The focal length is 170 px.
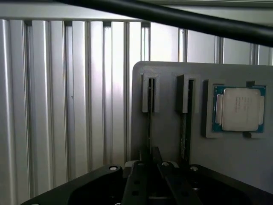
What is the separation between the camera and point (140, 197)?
0.241 ft

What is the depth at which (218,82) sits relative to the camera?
0.539 ft

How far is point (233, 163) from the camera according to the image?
17.9 cm

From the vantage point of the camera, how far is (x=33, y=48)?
0.172 meters

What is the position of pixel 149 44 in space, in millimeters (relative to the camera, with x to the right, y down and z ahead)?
(14, -63, 178)

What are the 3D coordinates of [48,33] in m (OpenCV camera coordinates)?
(-0.091, -0.073, 0.172)

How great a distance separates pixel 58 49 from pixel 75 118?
2.93 inches

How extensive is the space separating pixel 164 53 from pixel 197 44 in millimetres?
37

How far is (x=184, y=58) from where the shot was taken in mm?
179

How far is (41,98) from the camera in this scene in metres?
0.175

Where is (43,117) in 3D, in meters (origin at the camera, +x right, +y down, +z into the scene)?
(-0.098, 0.014, 0.176)

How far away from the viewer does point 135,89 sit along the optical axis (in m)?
0.172

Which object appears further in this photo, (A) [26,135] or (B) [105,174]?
(A) [26,135]

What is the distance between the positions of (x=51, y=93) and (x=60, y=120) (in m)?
0.030

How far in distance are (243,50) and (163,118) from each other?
4.52 inches

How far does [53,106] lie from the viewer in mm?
177

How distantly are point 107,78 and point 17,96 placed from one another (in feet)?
0.313

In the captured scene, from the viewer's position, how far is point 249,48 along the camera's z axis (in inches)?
7.12

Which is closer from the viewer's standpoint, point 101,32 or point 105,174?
point 105,174

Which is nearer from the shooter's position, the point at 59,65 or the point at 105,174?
the point at 105,174

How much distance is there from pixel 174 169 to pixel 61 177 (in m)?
0.136
